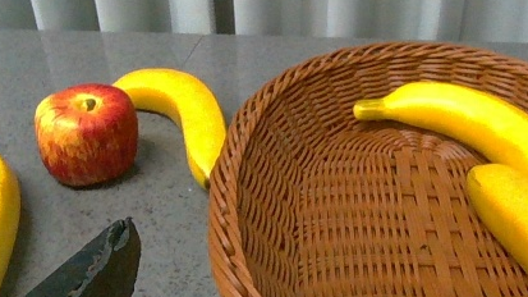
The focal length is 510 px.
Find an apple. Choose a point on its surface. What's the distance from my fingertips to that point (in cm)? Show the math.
Where the fingertips would meet: at (328, 229), depth: about 10.0 cm
Apple: at (87, 128), depth: about 34.1 cm
Forward = object depth - fingertip depth = 34.1 - 10.0 = 24.1 cm
Right of the fingertips: about -14.3 cm
Down from the fingertips: about -1.3 cm
Total distance = sqrt(forward^2 + right^2 + down^2) = sqrt(24.1^2 + (-14.3)^2 + (-1.3)^2) = 28.1 cm
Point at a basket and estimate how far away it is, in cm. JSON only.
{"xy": [366, 284], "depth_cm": 7.9}
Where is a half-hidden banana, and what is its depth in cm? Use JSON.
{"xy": [459, 112], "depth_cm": 37.5}
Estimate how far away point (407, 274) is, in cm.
28.2
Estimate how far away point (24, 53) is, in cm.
58.1
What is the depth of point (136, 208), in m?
0.347
